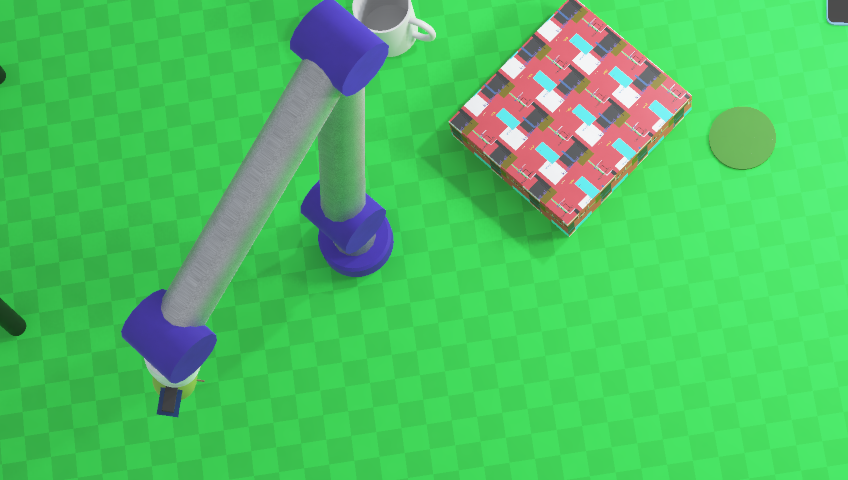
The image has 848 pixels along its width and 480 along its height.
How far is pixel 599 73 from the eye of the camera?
10.164 ft

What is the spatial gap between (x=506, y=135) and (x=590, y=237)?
182 mm

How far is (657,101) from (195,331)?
2.580 ft

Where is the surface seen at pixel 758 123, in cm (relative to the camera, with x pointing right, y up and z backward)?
(46.4, 16.2, -311.0)

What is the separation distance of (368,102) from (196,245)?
60.8 cm

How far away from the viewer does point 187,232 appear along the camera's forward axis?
10.357 ft

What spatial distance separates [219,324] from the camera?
311.3 centimetres

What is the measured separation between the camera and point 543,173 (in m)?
3.065

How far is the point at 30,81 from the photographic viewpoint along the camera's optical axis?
127.93 inches

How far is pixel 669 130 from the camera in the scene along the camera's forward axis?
311.5cm

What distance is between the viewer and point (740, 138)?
3107 millimetres

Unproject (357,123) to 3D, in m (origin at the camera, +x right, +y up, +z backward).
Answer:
(-0.080, 0.141, -2.713)

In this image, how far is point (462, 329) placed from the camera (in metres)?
3.074

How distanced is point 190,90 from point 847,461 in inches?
41.74

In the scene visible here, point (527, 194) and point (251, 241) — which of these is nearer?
point (251, 241)
